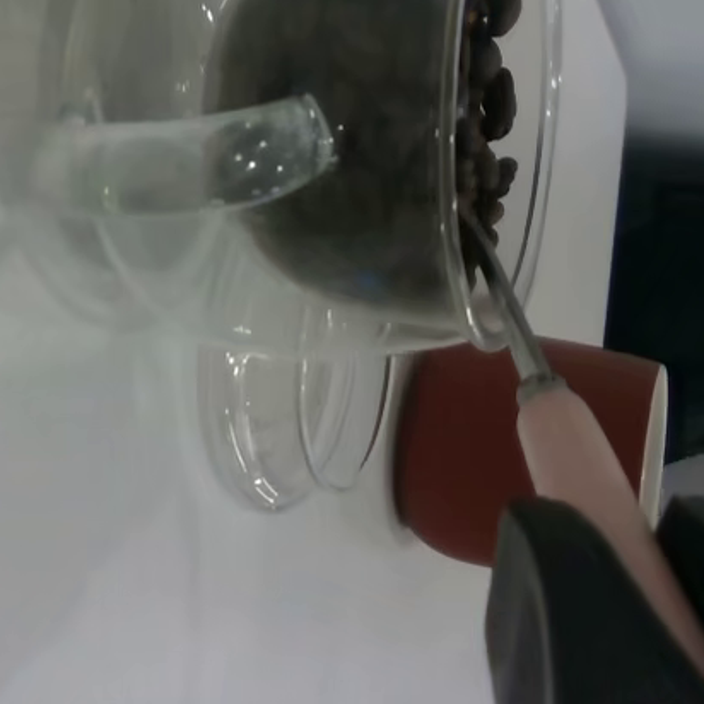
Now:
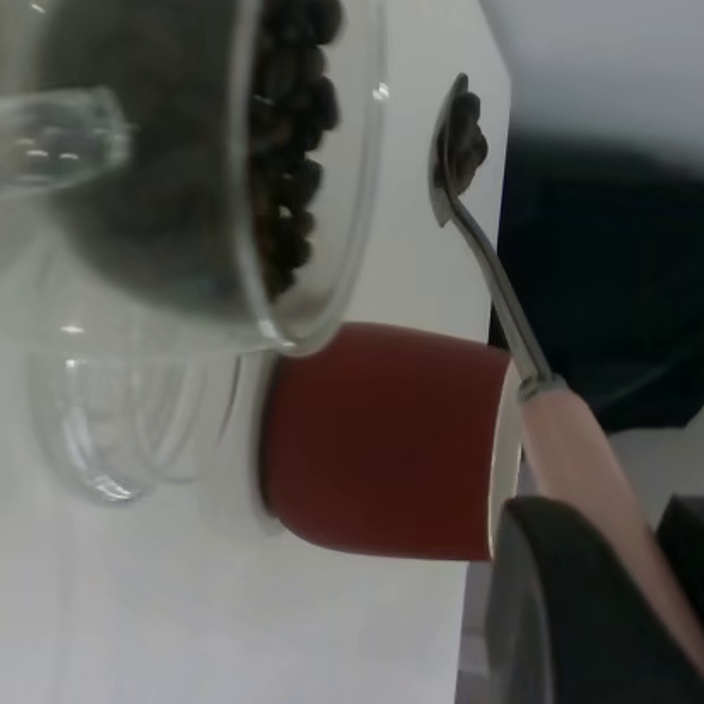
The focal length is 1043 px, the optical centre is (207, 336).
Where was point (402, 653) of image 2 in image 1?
hidden
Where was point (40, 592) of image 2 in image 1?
[193, 593]
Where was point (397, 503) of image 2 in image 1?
hidden
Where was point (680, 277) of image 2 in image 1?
out of view
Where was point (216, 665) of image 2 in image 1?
[347, 673]
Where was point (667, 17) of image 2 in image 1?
out of view
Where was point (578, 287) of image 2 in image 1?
[691, 295]
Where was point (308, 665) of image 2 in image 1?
[431, 676]
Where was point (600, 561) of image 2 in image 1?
on the gripper
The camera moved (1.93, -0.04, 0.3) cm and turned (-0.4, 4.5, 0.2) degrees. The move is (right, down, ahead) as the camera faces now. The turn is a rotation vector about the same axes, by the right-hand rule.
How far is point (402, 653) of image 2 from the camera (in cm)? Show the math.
Same point in image 1: hidden, so can't triangulate
Depth by eye ≈ 72.5 cm
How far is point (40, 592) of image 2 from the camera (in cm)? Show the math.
Same point in image 1: (193, 593)
Lens distortion: small
Corrected for the turn = (193, 593) rotated by (0.4, -4.5, -0.2) degrees = (112, 587)
Parallax in x = 112 - 40 = 72 px
Pixels from centre = 112 - 207 = -95 px
Depth = (focal length × move right - pixels from centre × move ahead) / parallax = (1043 × 1.93 - (-95) × 0.3) / 72 = (2012.99 - (-28.5)) / 72 = 2041.49 / 72 = 28.4 cm
